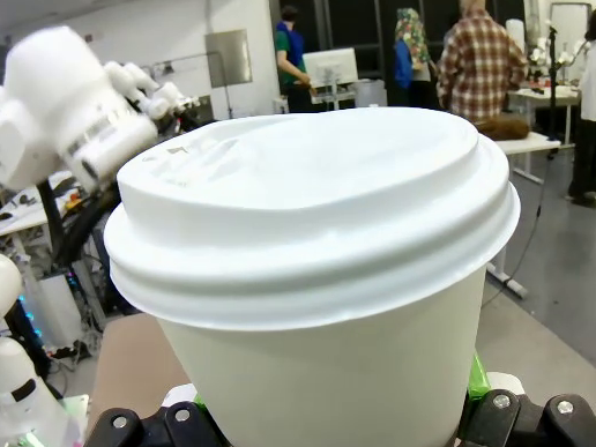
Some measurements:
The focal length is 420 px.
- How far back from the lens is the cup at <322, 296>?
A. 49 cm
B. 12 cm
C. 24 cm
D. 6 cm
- D.
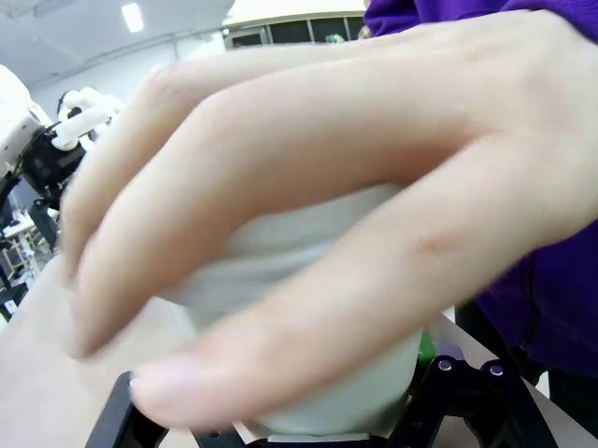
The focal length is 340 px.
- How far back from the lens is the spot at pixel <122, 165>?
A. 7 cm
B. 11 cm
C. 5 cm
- A.
